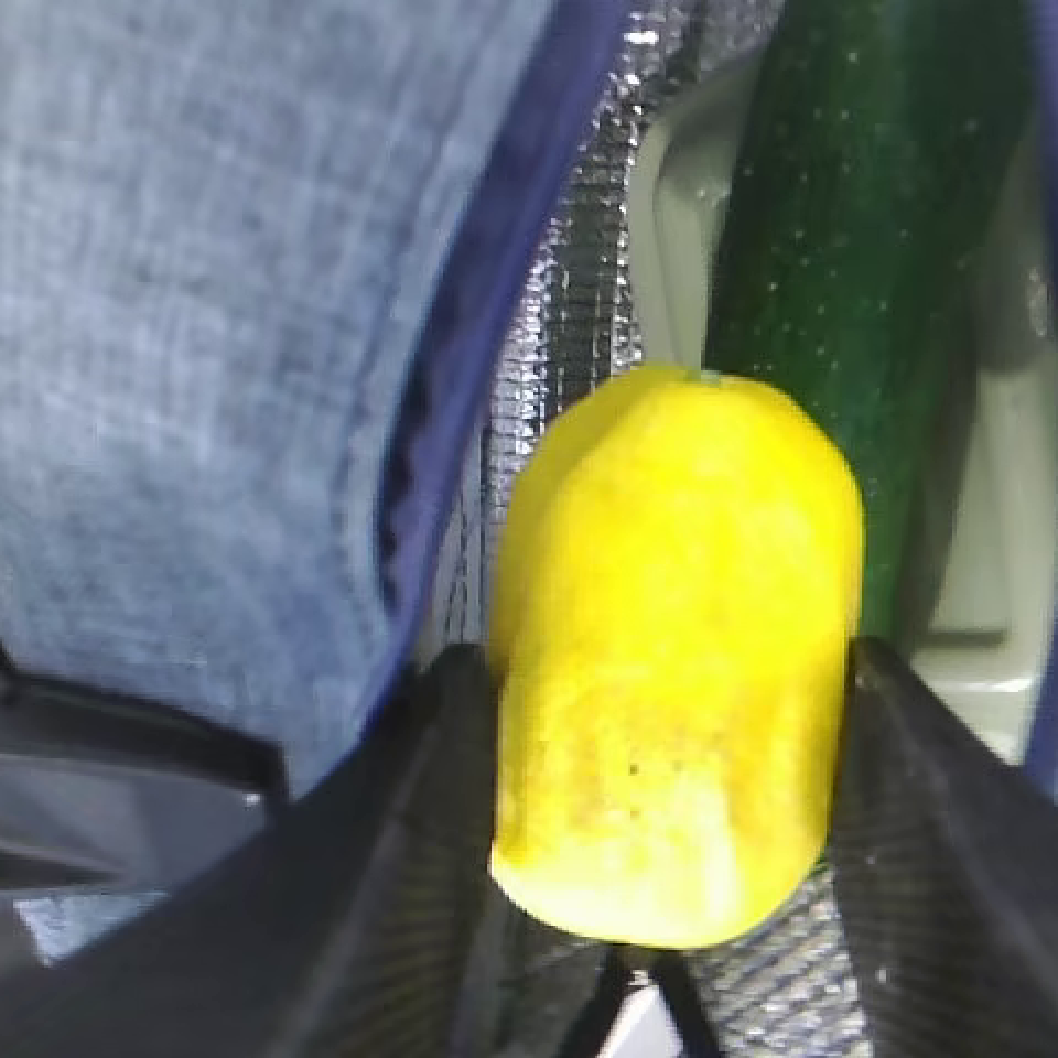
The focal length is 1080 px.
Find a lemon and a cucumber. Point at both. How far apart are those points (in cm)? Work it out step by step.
Lemon: at (677, 585), depth ~ 10.4 cm
Cucumber: at (878, 122), depth ~ 13.8 cm
Offset across the image ~ 6.2 cm
Depth offset = 13.8 - 10.4 = 3.4 cm
Straight-line distance = sqrt(offset across the image**2 + depth offset**2) = sqrt(6.2**2 + 3.4**2) = 7.1 cm
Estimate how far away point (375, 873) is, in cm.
7.6
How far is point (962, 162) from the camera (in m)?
0.14
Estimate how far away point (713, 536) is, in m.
0.10
